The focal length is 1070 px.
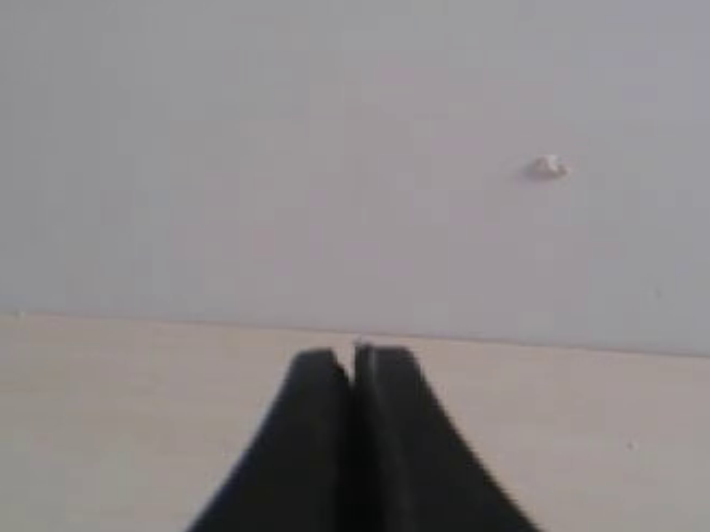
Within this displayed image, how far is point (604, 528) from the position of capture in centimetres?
53.9

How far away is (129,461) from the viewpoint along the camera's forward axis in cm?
56.1

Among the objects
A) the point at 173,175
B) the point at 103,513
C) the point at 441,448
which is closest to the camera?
the point at 441,448

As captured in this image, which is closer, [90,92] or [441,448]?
[441,448]

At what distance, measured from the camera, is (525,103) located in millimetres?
626

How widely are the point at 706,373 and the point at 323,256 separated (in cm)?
25.4

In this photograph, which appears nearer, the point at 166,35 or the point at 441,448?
the point at 441,448

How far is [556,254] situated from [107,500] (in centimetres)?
30.8

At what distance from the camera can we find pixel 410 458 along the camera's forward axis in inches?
3.65

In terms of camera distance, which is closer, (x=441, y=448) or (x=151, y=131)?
(x=441, y=448)

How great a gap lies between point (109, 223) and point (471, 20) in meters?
0.25

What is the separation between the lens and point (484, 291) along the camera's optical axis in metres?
0.69

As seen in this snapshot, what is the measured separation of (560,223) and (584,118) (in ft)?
0.23

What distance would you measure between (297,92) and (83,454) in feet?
0.76

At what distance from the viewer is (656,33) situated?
0.61m

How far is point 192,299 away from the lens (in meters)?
0.69

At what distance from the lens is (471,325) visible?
2.301 ft

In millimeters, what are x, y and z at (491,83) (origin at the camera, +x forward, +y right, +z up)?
(620, 80, 106)

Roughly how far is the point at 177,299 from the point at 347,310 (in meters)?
0.11

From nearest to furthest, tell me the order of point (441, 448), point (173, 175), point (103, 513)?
1. point (441, 448)
2. point (103, 513)
3. point (173, 175)

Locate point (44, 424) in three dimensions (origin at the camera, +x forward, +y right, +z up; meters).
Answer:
(0.587, -0.166, -0.083)

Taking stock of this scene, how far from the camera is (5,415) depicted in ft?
1.94

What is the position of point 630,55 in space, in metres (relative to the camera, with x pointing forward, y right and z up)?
(0.612, 0.159, 0.121)
